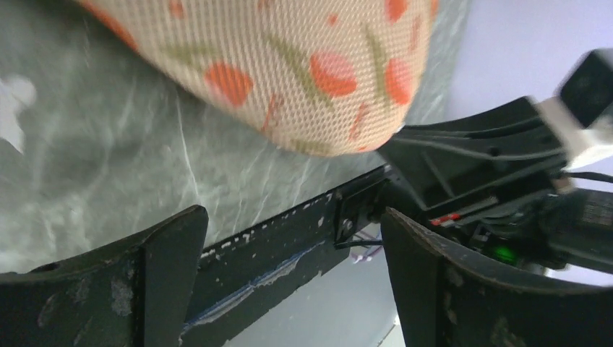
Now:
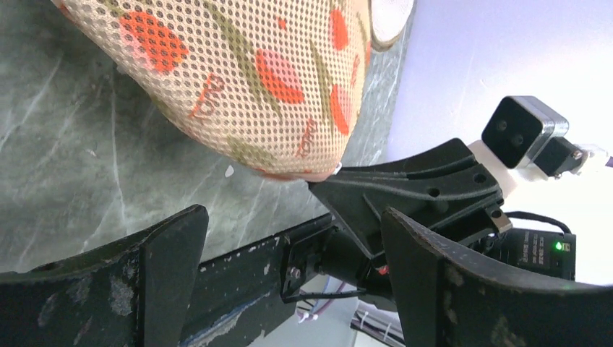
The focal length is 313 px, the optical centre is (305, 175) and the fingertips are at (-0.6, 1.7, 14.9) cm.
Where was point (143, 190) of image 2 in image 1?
[209, 170]
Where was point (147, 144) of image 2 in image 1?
[209, 133]
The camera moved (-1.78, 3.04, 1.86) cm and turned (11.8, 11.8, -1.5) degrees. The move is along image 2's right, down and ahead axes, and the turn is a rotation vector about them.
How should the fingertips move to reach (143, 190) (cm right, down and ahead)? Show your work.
Same point in image 1: (209, 170)
Lens distortion: small
Corrected for the turn = (209, 170) rotated by (-11.8, -11.8, 1.5) degrees = (129, 234)
Disparity in y = 234 - 190 = 44 px
Pixels from centre = 234 - 175 = 59 px
Depth = (focal length * move down - pixels from centre * move ahead) / disparity = (313 * 3.04 - 59 * 1.86) / 44 = (951.52 - 109.74) / 44 = 841.78 / 44 = 19.1 cm
Right of the camera = (x - centre x) * depth / focal length = (143 - 305) * 19.1 / 313 = -9.9 cm
Down from the camera = (y - centre y) * depth / focal length = (190 - 175) * 19.1 / 313 = 0.9 cm
From the fingertips = (right, down, depth) - fingertips = (-9.9, 0.9, 19.1) - (-0.6, 1.7, 14.9) = (-9.3, -0.8, 4.2) cm
Between the fingers? no
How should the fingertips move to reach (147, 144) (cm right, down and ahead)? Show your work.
Same point in image 1: (209, 133)
Lens distortion: small
Corrected for the turn = (209, 133) rotated by (-11.8, -11.8, 1.5) degrees = (134, 194)
Disparity in y = 194 - 144 = 50 px
Pixels from centre = 194 - 175 = 19 px
Depth = (focal length * move down - pixels from centre * move ahead) / disparity = (313 * 3.04 - 19 * 1.86) / 50 = (951.52 - 35.34) / 50 = 916.18 / 50 = 18.3 cm
Right of the camera = (x - centre x) * depth / focal length = (147 - 305) * 18.3 / 313 = -9.2 cm
Down from the camera = (y - centre y) * depth / focal length = (144 - 175) * 18.3 / 313 = -1.8 cm
From the fingertips = (right, down, depth) - fingertips = (-9.2, -1.8, 18.3) - (-0.6, 1.7, 14.9) = (-8.6, -3.5, 3.4) cm
Between the fingers? no
